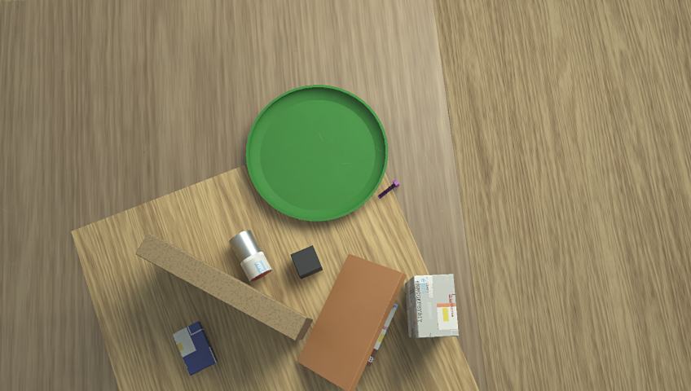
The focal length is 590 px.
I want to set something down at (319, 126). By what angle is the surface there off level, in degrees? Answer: 0
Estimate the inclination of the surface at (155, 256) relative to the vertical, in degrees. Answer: 90
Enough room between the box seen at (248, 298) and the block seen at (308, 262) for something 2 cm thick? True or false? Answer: true
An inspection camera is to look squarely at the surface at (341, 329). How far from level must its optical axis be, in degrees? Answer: 50
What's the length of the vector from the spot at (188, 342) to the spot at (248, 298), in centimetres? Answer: 16
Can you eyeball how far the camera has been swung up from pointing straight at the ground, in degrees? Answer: 13
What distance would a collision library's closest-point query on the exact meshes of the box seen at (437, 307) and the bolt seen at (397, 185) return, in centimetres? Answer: 12
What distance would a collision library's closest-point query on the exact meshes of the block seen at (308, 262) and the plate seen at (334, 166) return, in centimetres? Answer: 3
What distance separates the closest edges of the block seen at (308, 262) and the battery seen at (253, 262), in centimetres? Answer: 3
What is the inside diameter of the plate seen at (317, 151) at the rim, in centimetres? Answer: 19
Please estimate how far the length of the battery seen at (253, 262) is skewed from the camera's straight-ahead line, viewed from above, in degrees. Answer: 29
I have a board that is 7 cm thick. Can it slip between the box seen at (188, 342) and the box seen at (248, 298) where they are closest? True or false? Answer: false
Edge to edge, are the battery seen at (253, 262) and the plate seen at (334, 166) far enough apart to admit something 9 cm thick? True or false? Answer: false
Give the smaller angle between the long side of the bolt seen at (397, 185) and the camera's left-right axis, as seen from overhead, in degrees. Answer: 39
